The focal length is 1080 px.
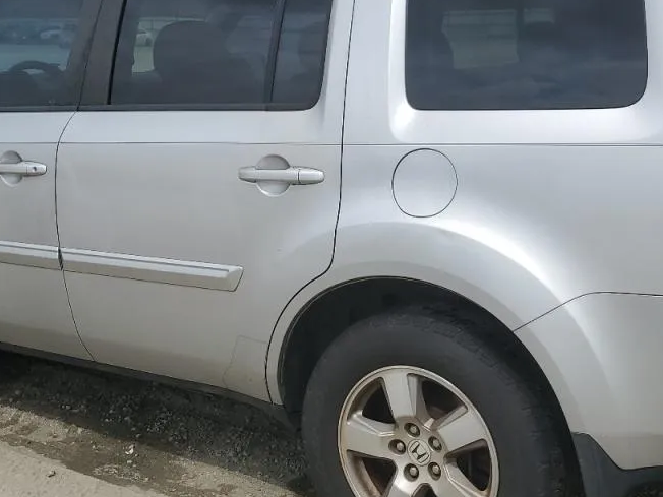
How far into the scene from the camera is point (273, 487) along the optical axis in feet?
12.3

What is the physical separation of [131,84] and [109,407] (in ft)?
5.23

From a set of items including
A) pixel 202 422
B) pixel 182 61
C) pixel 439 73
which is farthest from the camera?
pixel 202 422

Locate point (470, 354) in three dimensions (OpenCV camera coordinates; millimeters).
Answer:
(356, 271, 2772)

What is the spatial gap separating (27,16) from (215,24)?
961 millimetres

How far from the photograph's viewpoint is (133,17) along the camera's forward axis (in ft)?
11.8

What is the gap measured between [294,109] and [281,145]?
0.11 m

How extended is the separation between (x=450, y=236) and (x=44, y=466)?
2.03 meters

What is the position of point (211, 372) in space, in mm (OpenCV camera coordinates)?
(-380, 391, 3429)

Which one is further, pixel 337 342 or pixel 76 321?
pixel 76 321

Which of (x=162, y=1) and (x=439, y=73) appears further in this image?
(x=162, y=1)

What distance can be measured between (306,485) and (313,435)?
689 mm

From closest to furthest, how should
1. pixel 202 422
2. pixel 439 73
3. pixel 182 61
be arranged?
pixel 439 73 → pixel 182 61 → pixel 202 422

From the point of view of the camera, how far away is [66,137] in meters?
3.61

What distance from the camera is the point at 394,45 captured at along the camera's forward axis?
292 cm

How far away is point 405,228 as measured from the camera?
2.81m

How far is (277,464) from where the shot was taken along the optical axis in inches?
155

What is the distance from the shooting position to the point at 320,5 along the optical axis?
3.11m

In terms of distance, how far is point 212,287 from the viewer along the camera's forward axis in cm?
328

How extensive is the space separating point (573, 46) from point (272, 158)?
0.91m

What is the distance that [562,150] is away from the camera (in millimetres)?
2592

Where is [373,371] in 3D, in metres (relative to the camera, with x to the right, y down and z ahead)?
(0.12, 0.34, 2.96)

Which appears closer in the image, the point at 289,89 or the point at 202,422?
the point at 289,89
